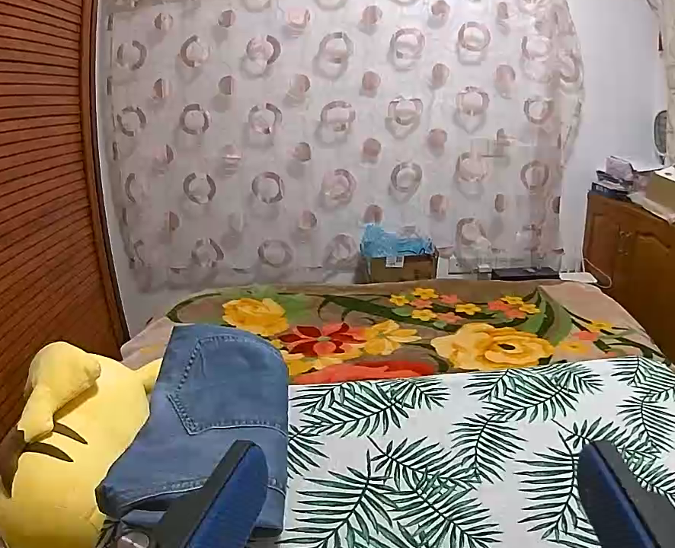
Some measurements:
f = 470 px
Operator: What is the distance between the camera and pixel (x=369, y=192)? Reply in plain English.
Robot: From where the picture was taken, pixel (x=369, y=192) is about 219.8 centimetres away.
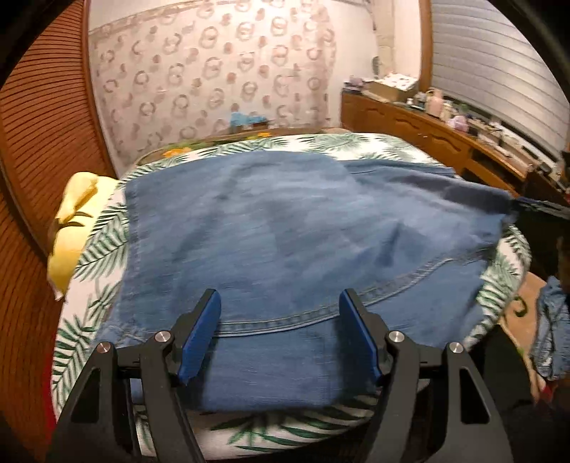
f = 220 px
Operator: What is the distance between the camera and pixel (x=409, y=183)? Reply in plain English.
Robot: From where the picture was taken, pixel (x=409, y=183) is about 28.0 centimetres away.
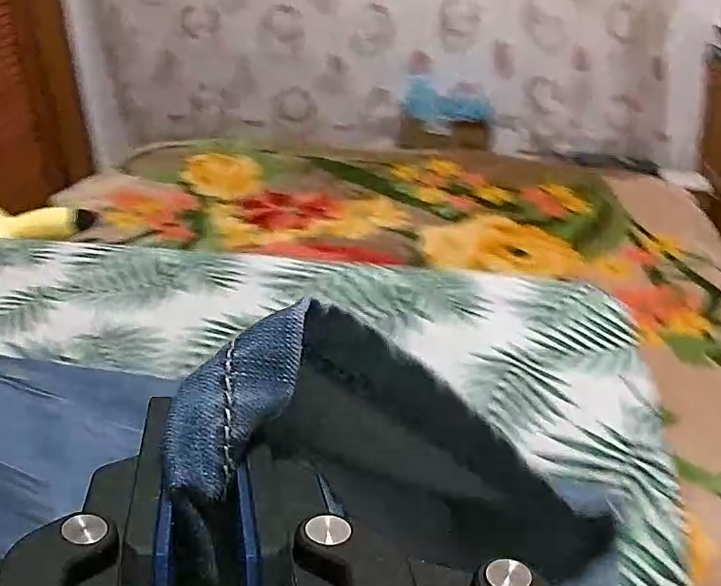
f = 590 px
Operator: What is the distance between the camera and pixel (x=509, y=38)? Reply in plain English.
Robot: From where the picture was taken, pixel (x=509, y=38) is about 201.0 centimetres away.
